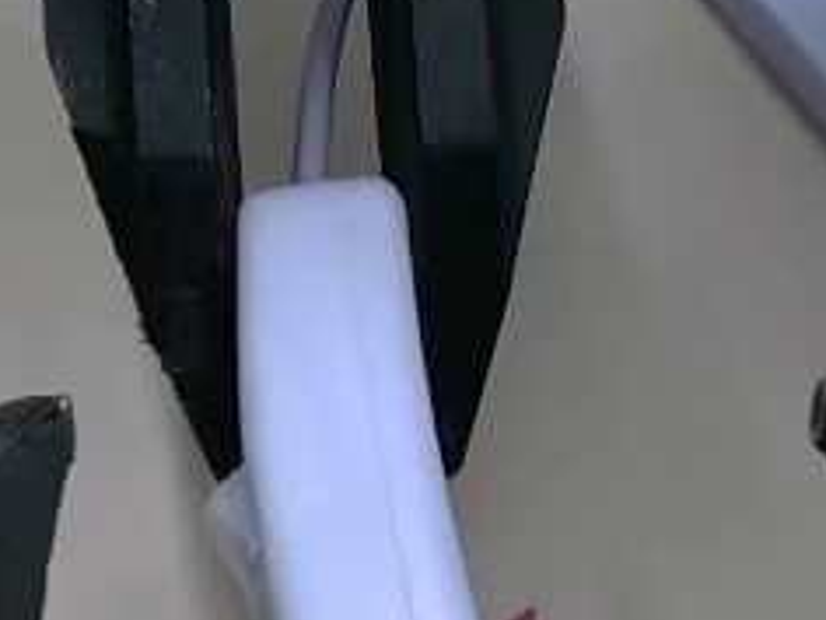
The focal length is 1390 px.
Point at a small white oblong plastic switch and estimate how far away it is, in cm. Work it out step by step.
Position in the image: (372, 618)
Opposite edges: (265, 586), (457, 543)
Size in pixels = sqrt((457 - 265)**2 + (586 - 543)**2) = 197 px
Physical size ~ 1.3 cm
Distance = focal length * physical size / size in pixels = 1390 * 1.3 / 197 = 9.2 cm
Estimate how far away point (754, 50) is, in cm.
23.9
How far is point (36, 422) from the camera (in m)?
0.092
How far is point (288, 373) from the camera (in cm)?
9.6
